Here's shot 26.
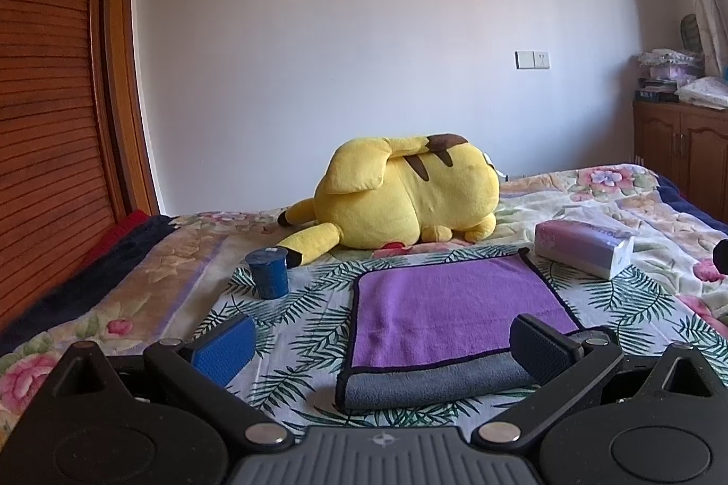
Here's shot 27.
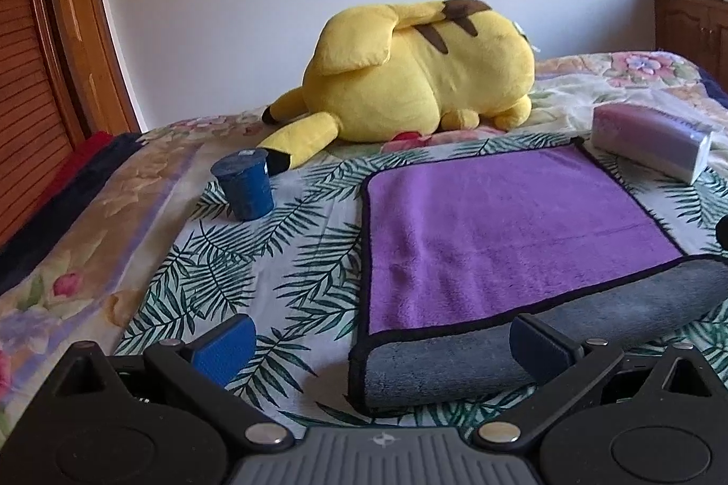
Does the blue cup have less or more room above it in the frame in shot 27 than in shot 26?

less

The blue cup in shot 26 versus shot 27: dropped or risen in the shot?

dropped

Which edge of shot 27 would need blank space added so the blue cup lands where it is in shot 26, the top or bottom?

top

